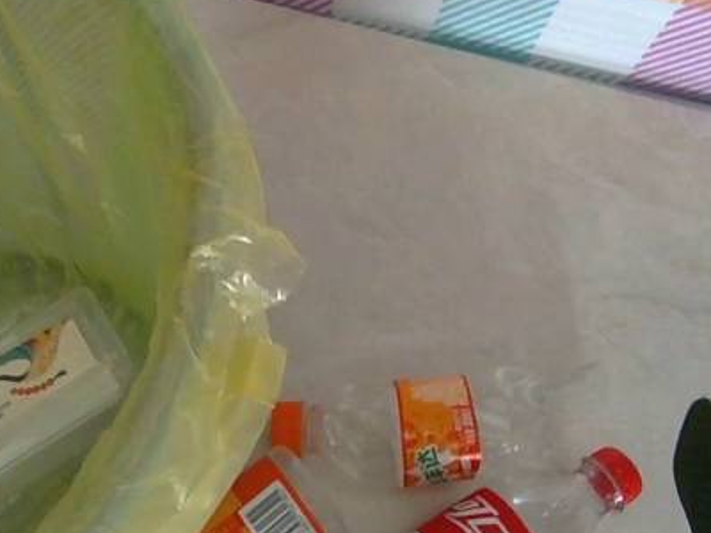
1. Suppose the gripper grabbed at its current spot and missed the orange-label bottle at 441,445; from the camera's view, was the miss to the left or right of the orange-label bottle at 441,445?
left
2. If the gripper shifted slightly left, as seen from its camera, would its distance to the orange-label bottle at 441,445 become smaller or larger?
larger
